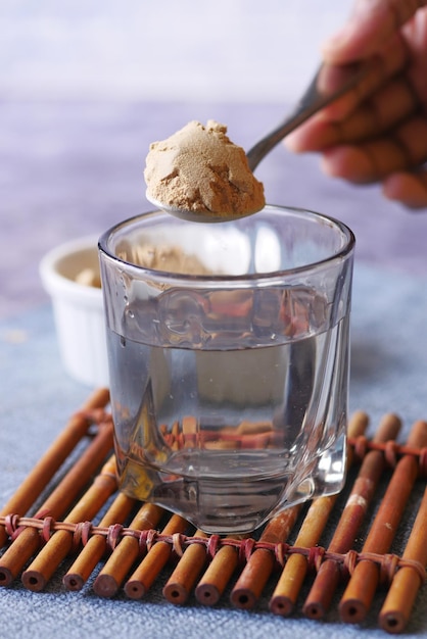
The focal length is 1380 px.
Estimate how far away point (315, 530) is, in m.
0.397
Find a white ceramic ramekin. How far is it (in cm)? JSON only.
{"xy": [78, 310], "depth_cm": 51.7}
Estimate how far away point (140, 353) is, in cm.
39.7
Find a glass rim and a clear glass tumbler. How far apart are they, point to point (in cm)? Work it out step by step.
Glass rim: pixel (227, 276), depth ≈ 37.1 cm
Clear glass tumbler: pixel (228, 362), depth ≈ 38.9 cm
Difference in the image plane ≈ 2.4 cm
Depth difference = 38.9 − 37.1 = 1.8 cm
Straight-line distance = √(difference in the image plane² + depth difference²) = √(2.4² + 1.8²) = 3.0 cm
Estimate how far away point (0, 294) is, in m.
0.734
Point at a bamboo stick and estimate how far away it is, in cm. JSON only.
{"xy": [309, 537], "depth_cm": 39.3}
